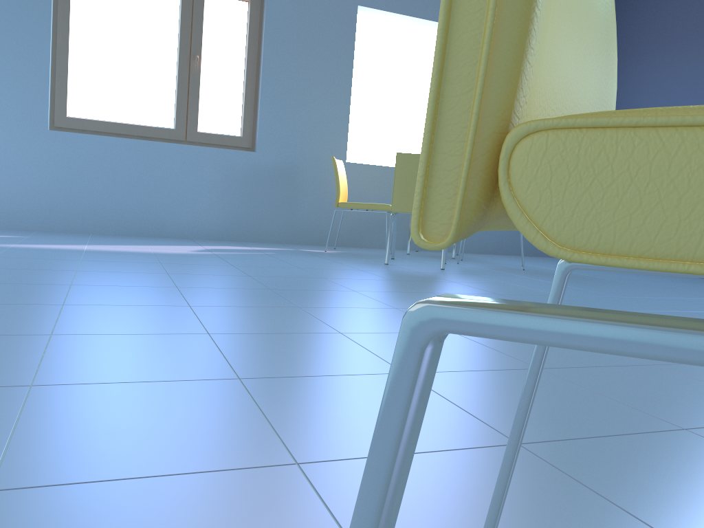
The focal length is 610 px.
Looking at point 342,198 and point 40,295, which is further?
point 342,198

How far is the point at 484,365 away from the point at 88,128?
3.90 meters

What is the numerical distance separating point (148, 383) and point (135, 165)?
3732mm

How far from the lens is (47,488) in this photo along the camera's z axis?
686 millimetres

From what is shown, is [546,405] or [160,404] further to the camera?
[546,405]

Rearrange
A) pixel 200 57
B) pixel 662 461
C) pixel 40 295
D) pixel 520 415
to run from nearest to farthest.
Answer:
1. pixel 520 415
2. pixel 662 461
3. pixel 40 295
4. pixel 200 57

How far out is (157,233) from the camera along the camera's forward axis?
459 centimetres

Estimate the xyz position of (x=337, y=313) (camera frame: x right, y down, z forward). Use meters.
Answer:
(-0.05, 0.16, 1.95)

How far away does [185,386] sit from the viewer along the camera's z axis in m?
1.09

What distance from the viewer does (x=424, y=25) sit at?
5.35m

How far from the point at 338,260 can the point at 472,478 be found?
3.10 metres

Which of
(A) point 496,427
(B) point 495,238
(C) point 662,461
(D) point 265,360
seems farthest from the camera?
(B) point 495,238

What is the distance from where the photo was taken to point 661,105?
513 cm

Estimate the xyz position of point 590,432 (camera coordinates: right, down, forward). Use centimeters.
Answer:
(39, 28, 101)

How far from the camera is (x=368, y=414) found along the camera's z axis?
1.01m

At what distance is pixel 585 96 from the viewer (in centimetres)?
39

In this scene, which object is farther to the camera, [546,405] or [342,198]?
[342,198]

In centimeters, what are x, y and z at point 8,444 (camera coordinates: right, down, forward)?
(-45, 24, 80)

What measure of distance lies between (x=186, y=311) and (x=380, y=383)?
0.80 metres

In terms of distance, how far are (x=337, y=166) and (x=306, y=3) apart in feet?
4.62

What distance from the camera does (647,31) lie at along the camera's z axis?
5.28m

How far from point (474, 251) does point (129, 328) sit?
4.48 m

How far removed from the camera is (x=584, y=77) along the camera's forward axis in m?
0.38
